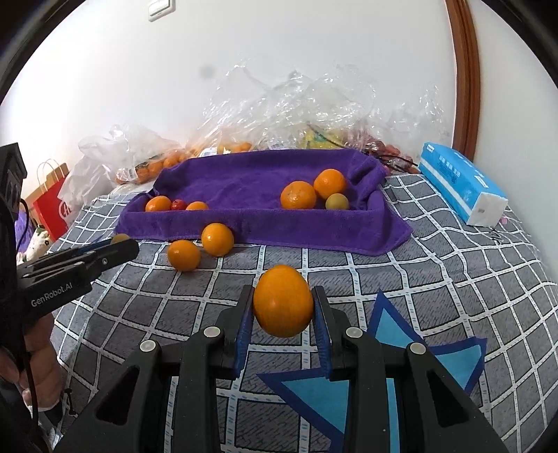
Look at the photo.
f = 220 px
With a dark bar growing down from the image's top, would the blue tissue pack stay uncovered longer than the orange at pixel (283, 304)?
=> No.
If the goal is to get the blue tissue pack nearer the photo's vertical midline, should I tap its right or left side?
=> Right.
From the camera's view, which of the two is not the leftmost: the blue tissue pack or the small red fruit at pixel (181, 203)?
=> The blue tissue pack.
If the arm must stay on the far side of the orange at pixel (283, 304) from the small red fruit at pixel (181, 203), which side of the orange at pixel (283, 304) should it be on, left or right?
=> Right.
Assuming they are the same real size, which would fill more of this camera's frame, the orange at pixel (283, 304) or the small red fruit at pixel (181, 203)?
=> The orange.
